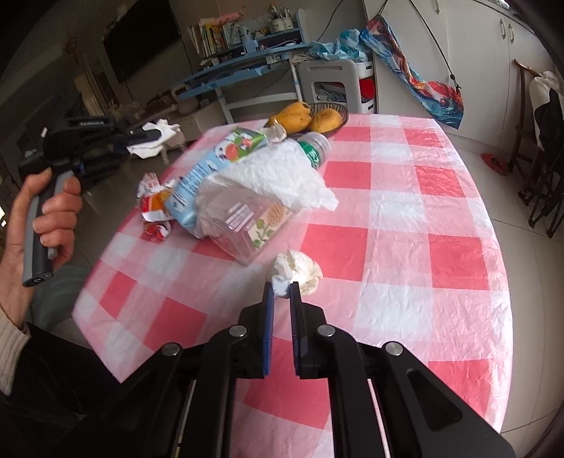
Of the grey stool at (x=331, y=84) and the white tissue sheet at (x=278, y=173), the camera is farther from the grey stool.
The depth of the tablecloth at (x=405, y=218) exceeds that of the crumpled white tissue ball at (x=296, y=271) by 4.4 cm.
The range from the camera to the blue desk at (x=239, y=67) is 84.2 cm.
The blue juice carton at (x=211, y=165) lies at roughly 20.0 cm from the camera.
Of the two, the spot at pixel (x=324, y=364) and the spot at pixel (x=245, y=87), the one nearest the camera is the spot at pixel (x=324, y=364).
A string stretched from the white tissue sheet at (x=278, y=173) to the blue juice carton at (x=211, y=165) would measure 8.5 cm.
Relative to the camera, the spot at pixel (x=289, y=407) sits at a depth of 10.5 cm.
